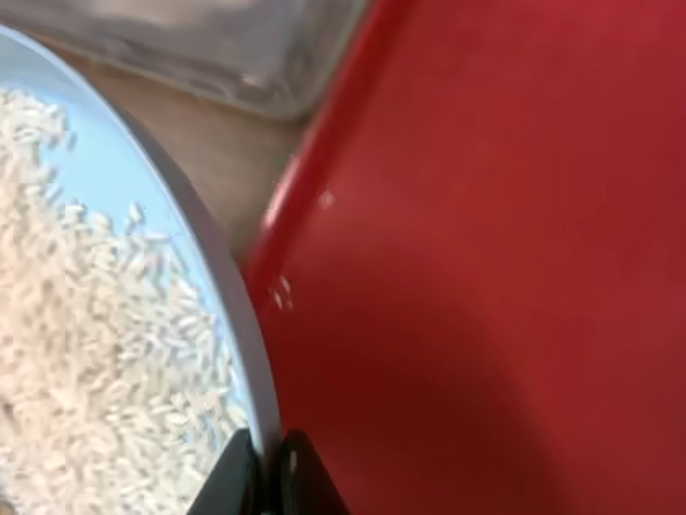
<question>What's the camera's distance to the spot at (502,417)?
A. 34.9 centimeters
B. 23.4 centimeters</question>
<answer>B.</answer>
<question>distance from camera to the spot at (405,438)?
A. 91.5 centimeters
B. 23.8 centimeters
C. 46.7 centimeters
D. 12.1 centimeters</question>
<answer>B.</answer>
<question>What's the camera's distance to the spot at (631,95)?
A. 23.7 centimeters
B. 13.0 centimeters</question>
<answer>A.</answer>
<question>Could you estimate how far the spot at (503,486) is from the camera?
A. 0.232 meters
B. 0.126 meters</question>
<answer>A.</answer>
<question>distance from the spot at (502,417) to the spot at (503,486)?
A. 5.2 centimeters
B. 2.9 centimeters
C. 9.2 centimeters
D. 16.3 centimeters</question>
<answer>B.</answer>
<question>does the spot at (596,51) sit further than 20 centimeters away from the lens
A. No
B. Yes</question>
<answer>B.</answer>
